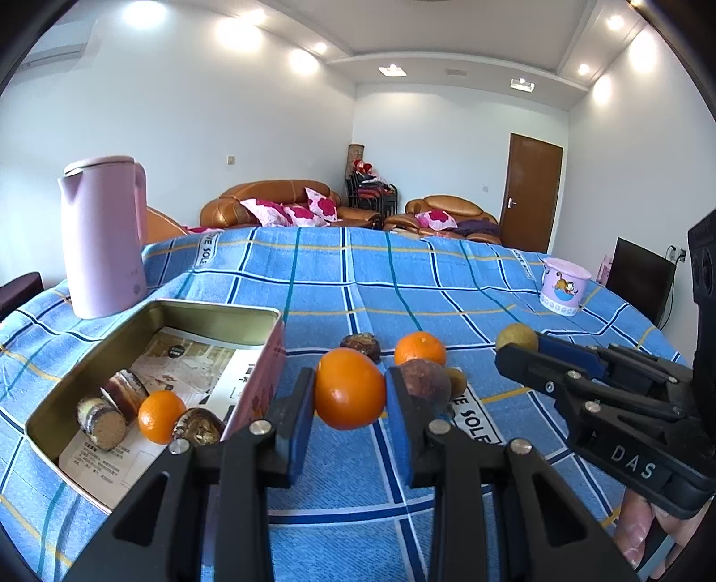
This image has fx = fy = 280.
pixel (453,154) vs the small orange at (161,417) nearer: The small orange at (161,417).
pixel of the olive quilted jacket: No olive quilted jacket in this image.
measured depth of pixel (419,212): 3613 mm.
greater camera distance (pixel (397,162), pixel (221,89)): Pixel (397,162).
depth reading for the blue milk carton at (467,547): Not found.
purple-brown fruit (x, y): (424,383)
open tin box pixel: (268,358)
